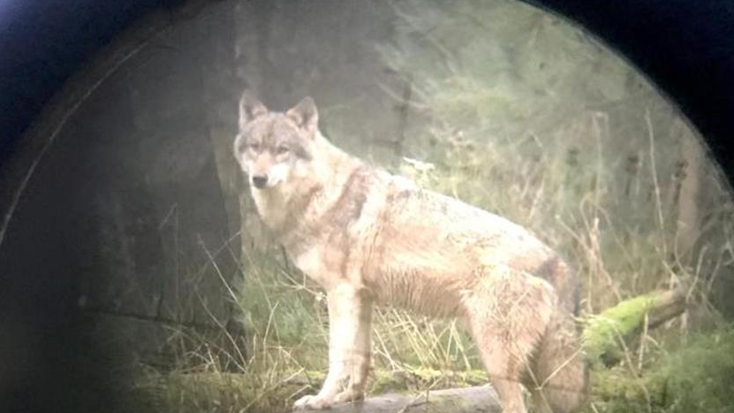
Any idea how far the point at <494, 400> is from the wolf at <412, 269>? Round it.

Roughly 44cm in a straight line.

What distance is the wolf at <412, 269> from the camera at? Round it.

421cm.

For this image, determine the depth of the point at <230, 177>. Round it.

426cm or so.

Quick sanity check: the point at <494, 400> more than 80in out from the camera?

Yes

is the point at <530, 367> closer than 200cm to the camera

No

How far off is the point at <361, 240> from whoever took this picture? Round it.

Approximately 424cm.

